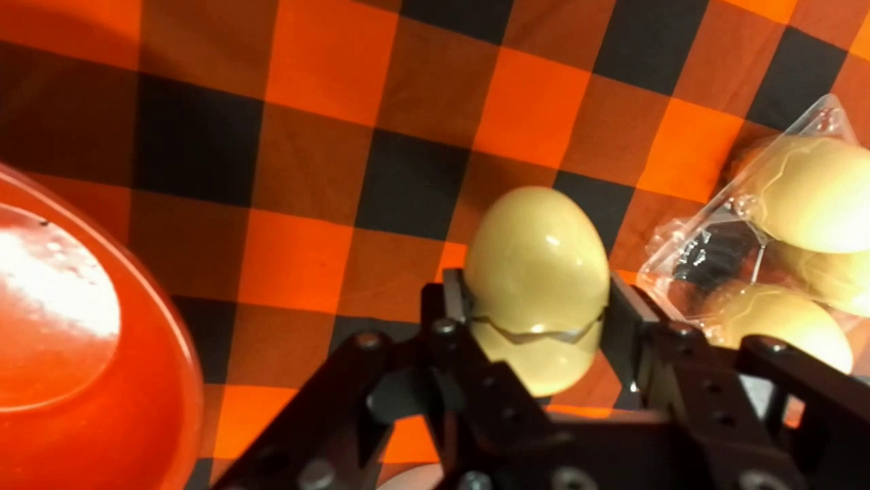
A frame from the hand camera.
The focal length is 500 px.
How wide is the tan egg seen at x=537, y=254, for grasping purposes? 1.7 inches.
How long is the tan egg seen at x=537, y=254, as best you can tell? 2.6 inches.
